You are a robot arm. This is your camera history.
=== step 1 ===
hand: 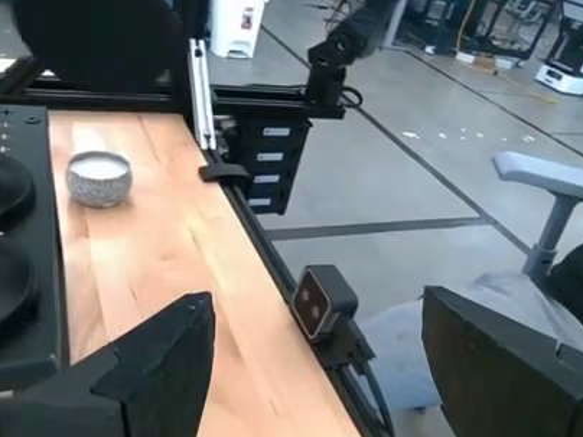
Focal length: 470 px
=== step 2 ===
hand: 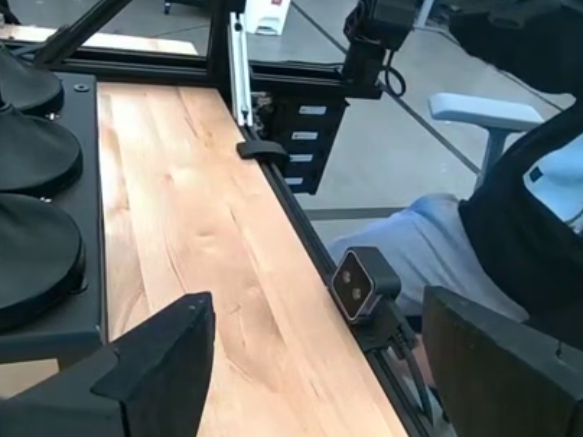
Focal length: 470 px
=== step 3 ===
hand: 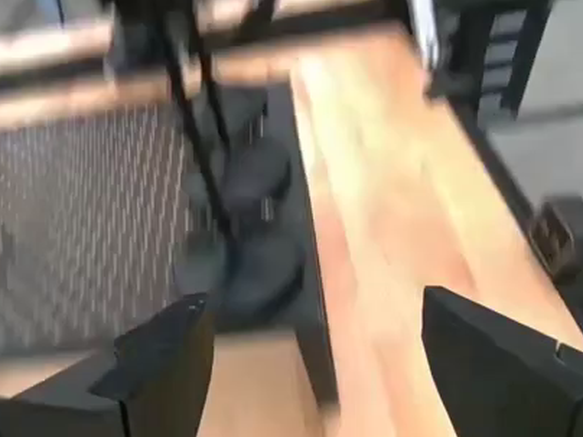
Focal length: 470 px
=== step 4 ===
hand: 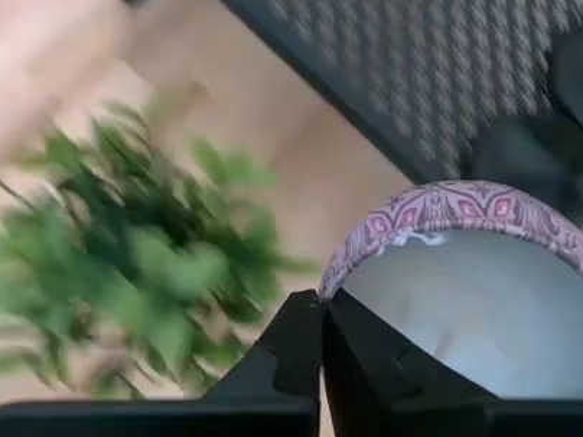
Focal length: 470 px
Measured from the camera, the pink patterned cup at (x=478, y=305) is 11.2 centimetres away.
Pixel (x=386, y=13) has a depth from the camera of 23.1 centimetres.
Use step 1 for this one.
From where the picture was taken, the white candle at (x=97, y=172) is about 45.5 centimetres away.
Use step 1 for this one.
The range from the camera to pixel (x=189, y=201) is 50.8 centimetres.
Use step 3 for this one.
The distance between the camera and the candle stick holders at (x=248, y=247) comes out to 22.7 centimetres.
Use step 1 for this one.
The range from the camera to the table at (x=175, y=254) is 43.0 centimetres.
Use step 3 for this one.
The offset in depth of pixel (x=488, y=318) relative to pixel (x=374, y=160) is -40.4 centimetres.
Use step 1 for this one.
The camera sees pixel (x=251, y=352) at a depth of 35.8 centimetres.
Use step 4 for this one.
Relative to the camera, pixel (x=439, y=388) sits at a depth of 6.1 centimetres.
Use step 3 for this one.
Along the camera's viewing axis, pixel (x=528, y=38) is 70.8 centimetres out.
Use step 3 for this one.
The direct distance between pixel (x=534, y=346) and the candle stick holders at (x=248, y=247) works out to 16.3 centimetres.
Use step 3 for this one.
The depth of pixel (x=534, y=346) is 7.5 centimetres.
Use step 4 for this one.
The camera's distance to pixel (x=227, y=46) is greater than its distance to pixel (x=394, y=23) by 12.0 centimetres.
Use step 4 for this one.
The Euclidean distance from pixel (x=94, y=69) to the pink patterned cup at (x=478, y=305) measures 31.4 centimetres.
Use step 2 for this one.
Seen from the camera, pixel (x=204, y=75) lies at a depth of 66.4 centimetres.
